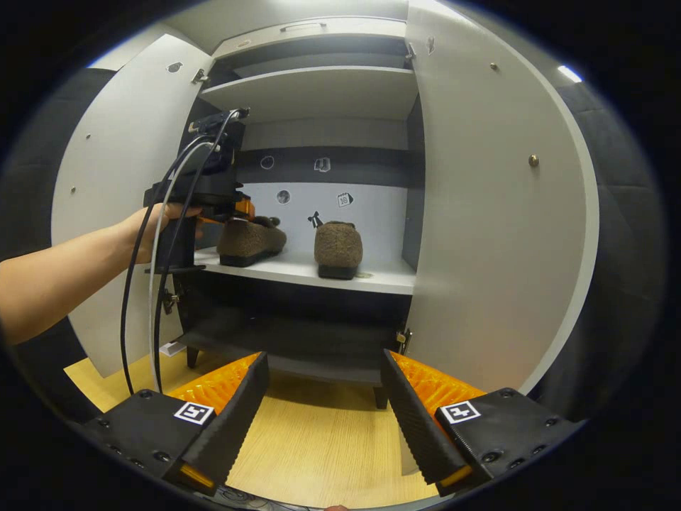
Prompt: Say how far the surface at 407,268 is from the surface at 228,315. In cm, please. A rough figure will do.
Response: Around 47 centimetres, point to point.

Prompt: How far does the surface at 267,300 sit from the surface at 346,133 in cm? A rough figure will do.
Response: Straight line: 59 centimetres.

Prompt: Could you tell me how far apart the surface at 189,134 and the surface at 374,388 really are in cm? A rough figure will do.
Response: 75 centimetres

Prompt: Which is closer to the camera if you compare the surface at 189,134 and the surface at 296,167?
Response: The surface at 189,134 is in front.

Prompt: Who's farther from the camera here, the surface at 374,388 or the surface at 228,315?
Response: Probably the surface at 228,315.

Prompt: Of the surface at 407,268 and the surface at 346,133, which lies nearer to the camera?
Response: Should be the surface at 407,268.

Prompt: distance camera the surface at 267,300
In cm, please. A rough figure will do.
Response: The camera is 63 centimetres from the surface at 267,300.

